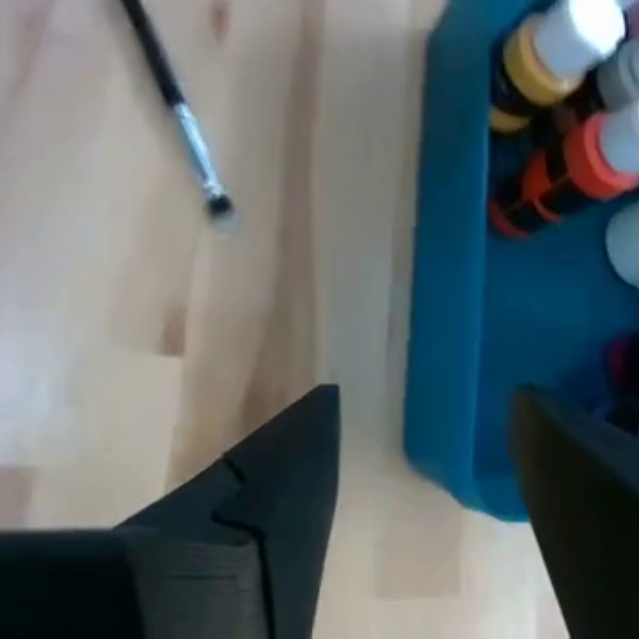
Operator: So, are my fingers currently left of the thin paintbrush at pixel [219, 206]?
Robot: Nope
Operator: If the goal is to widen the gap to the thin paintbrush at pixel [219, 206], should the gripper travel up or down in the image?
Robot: Down
